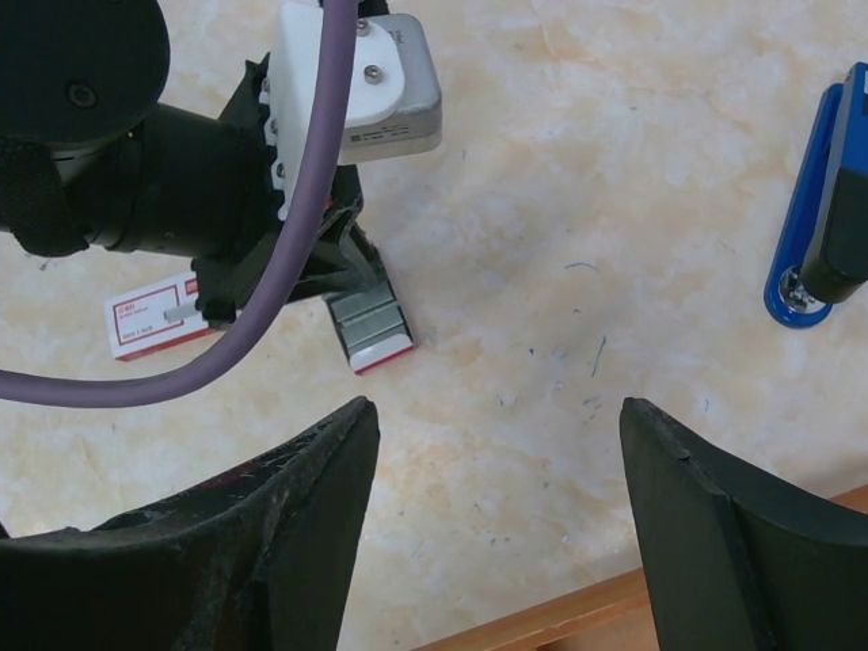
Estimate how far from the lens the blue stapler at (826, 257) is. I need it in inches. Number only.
10.9
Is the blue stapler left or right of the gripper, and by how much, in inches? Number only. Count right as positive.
+6.0
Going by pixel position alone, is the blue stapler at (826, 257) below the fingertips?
no
